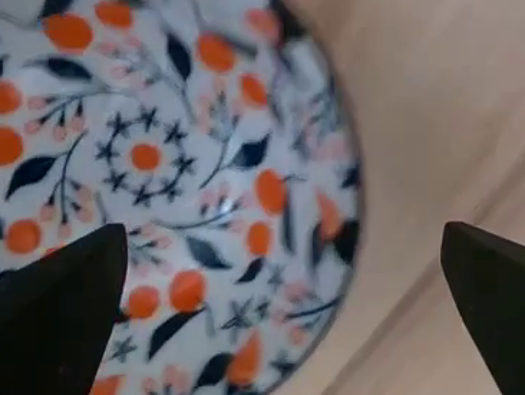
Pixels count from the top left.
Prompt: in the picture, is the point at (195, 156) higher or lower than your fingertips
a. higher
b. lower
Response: a

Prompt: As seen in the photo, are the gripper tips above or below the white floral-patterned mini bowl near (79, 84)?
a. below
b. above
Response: a

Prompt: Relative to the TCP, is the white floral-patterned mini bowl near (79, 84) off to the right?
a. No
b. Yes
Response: a

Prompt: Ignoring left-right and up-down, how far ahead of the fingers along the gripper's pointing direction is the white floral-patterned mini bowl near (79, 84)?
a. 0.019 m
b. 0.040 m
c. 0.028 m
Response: b

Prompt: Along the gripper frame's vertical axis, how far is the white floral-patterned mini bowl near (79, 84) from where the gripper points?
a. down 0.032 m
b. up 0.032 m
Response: b

